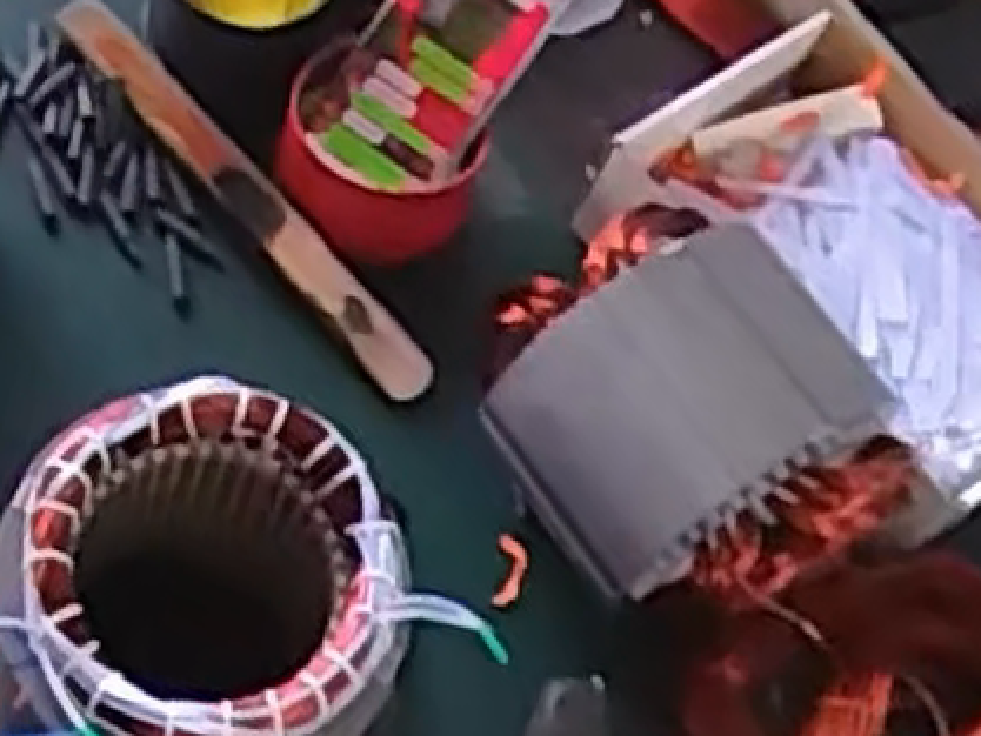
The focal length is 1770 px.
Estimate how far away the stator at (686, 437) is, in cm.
79.2
